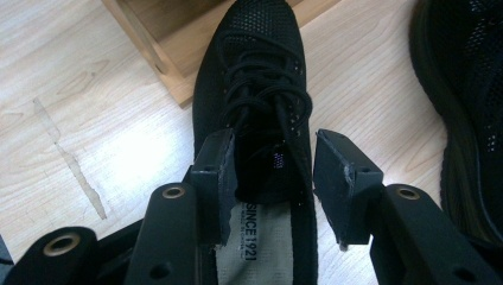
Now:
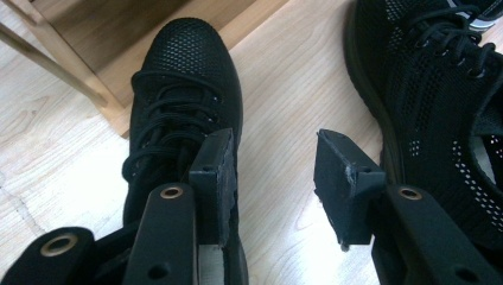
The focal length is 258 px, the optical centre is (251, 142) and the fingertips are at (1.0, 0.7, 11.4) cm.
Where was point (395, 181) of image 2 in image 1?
[466, 176]
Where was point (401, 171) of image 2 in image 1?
[475, 167]
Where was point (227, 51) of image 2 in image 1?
[298, 28]
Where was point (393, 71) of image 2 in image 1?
[475, 63]
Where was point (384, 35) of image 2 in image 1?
[467, 25]
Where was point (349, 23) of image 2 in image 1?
[419, 15]
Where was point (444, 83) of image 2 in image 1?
out of view
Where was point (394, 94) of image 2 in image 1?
[476, 85]
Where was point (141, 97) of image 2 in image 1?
[222, 59]
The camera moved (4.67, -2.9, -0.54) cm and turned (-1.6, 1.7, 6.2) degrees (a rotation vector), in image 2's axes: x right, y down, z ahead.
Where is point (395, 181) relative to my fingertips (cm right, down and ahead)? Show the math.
Same point in image 1: (466, 176)
Lens distortion: small
Without the rotation = (466, 176) rotated by (1.6, -1.7, -6.2) degrees = (455, 146)
Shift in x = 455 - 395 = 60 px
Pixels from centre = 455 - 251 = 204 px
Depth = (focal length × move right - pixels from centre × move ahead) / shift = (258 × 4.67 - 204 × (-0.54)) / 60 = (1204.86 - (-110.16)) / 60 = 1315.02 / 60 = 21.9 cm
Right of the camera = (x - centre x) × depth / focal length = (395 - 251) × 21.9 / 258 = 12.2 cm
Down from the camera = (y - centre y) × depth / focal length = (181 - 142) × 21.9 / 258 = 3.3 cm
From the fingertips = (right, down, depth) - fingertips = (12.2, 3.3, 21.9) - (1.0, 0.7, 11.4) = (11.2, 2.6, 10.5) cm
If I closed now, would that point be between the fingertips? no
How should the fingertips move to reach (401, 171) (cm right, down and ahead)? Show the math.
Same point in image 1: (475, 167)
Lens distortion: small
Without the rotation = (475, 167) rotated by (1.6, -1.7, -6.2) degrees = (463, 136)
Shift in x = 463 - 401 = 62 px
Pixels from centre = 463 - 251 = 212 px
Depth = (focal length × move right - pixels from centre × move ahead) / shift = (258 × 4.67 - 212 × (-0.54)) / 62 = (1204.86 - (-114.48)) / 62 = 1319.34 / 62 = 21.3 cm
Right of the camera = (x - centre x) × depth / focal length = (401 - 251) × 21.3 / 258 = 12.4 cm
Down from the camera = (y - centre y) × depth / focal length = (171 - 142) × 21.3 / 258 = 2.4 cm
From the fingertips = (right, down, depth) - fingertips = (12.4, 2.4, 21.3) - (1.0, 0.7, 11.4) = (11.4, 1.7, 9.9) cm
If I closed now, would that point be between the fingertips? no
